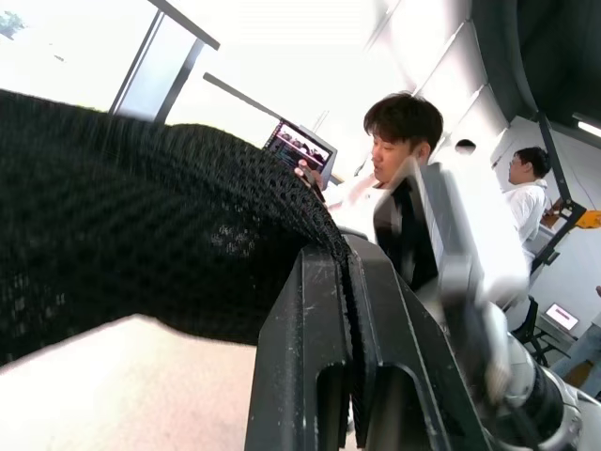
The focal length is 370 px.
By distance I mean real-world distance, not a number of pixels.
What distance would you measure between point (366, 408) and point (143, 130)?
88 mm

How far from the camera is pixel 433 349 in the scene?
0.202 ft

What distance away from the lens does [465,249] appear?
11.0cm

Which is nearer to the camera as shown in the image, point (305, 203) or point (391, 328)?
point (391, 328)

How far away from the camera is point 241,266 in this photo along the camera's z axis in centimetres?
10.2

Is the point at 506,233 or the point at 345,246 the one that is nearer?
the point at 345,246

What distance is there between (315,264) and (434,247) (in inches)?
2.39

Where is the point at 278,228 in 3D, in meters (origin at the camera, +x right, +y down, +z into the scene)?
(-0.006, 0.001, 0.099)

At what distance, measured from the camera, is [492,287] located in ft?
0.341

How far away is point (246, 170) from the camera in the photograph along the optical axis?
0.101 m

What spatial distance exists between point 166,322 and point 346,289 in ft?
0.194

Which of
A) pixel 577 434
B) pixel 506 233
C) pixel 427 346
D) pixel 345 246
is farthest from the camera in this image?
pixel 577 434

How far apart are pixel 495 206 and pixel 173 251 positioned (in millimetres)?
99

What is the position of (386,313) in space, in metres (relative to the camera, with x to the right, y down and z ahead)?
(0.015, 0.015, 0.066)

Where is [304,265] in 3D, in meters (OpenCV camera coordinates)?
(0.001, 0.008, 0.076)

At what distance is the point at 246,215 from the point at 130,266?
34mm

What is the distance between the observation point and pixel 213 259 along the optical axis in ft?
0.326

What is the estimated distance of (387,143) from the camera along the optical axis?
954 mm

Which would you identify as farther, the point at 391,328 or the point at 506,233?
the point at 506,233

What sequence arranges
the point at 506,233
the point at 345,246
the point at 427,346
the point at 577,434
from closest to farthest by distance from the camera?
the point at 427,346
the point at 345,246
the point at 506,233
the point at 577,434

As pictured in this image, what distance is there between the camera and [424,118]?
94.2 cm

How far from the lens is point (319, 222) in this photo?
0.090m

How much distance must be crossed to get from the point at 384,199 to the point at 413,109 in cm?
86.5
